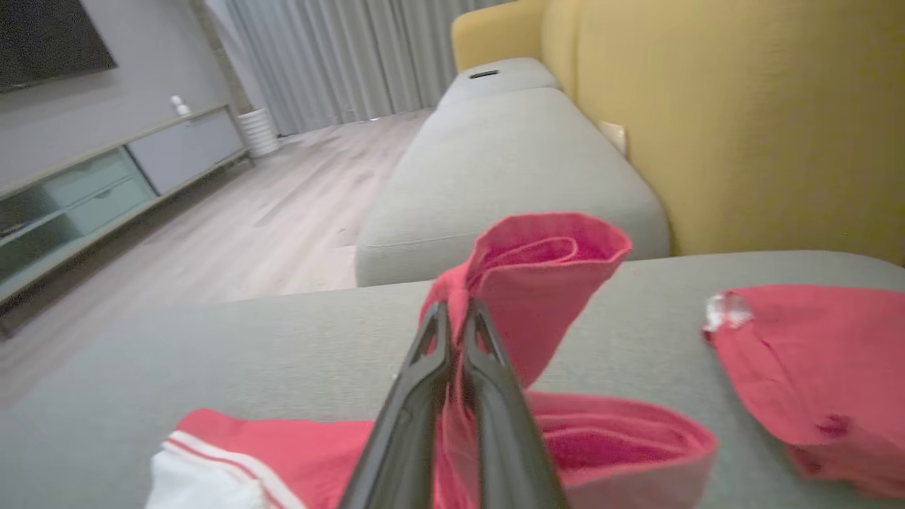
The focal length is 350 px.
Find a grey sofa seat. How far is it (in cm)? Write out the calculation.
Position in the image: (507, 156)
Edges: (381, 193), (633, 169)
Apparent size = sqrt((633 - 381)^2 + (193 - 169)^2) = 253 px
True size ≈ 51.1 cm
Distance from the camera = focal length * true size / apparent size = 350 * 51.1 / 253 = 70.7 cm
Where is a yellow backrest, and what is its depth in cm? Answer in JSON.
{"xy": [749, 89], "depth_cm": 38.7}
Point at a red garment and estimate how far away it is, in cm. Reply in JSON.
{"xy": [812, 347], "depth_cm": 20.6}
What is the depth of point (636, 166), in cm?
72.7
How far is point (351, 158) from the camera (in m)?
2.471
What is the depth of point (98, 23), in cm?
199.0
